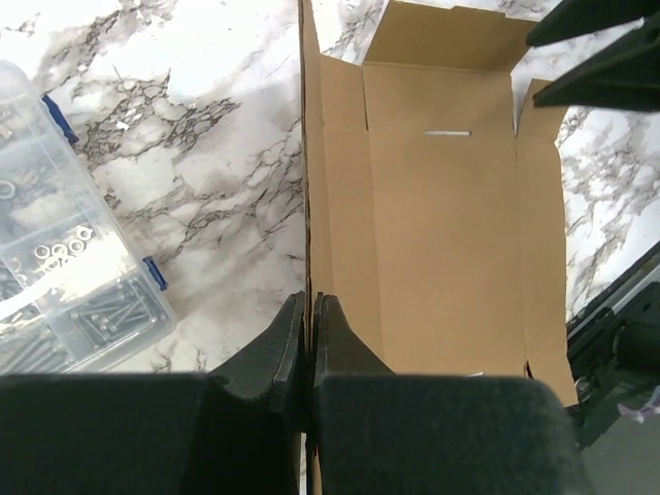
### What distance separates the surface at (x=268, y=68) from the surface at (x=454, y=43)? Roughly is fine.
18 cm

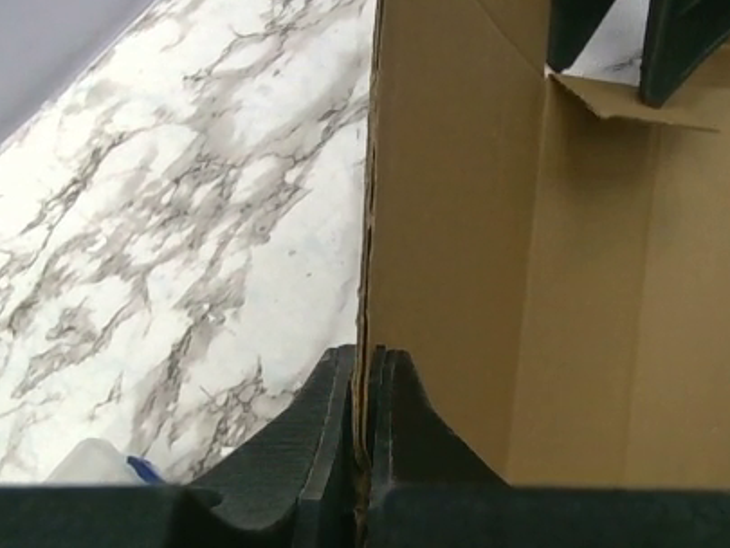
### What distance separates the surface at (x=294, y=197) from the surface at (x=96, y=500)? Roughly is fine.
45 cm

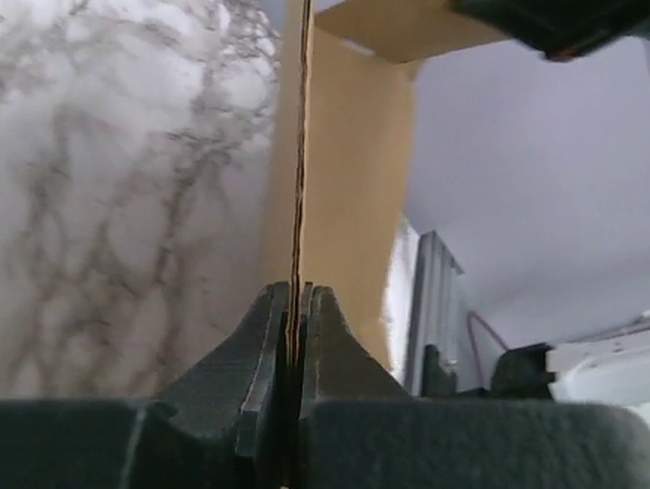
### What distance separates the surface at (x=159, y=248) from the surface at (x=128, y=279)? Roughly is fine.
4 cm

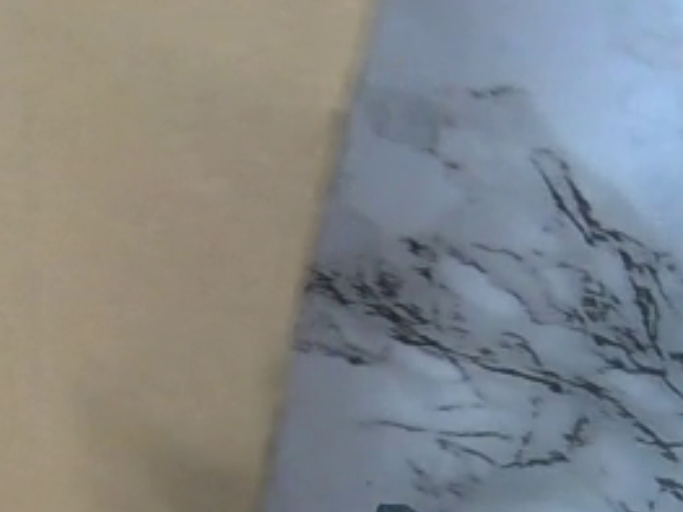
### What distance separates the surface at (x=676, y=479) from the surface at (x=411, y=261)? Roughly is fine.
7 cm

